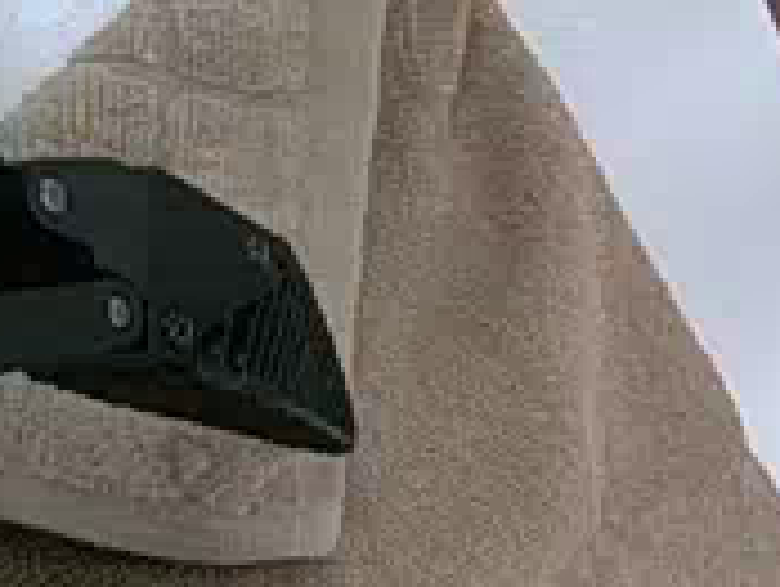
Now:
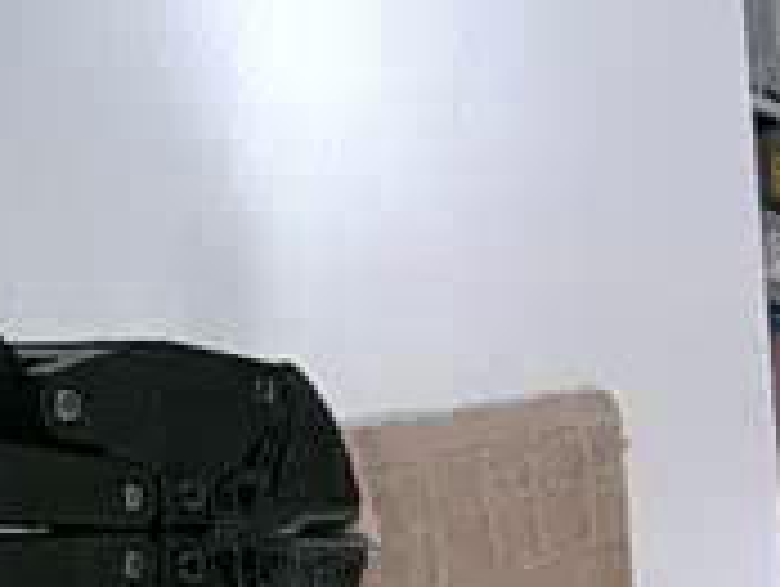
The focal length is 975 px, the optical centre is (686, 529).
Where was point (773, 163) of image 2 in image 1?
out of view
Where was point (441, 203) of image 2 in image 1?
out of view
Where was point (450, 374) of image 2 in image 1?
out of view
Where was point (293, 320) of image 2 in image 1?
out of view
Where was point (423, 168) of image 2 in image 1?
out of view
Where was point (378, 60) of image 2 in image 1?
out of view
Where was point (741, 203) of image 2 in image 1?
out of view
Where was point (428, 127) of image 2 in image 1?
out of view
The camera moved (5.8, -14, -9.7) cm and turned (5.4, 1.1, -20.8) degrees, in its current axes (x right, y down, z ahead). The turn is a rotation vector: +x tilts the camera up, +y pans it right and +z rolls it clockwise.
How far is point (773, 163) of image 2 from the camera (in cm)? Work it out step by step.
Same point in image 1: out of view, so can't triangulate
Depth by eye: about 217.0 cm
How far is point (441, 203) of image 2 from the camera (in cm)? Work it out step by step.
Same point in image 1: out of view, so can't triangulate
Depth by eye: about 39.8 cm
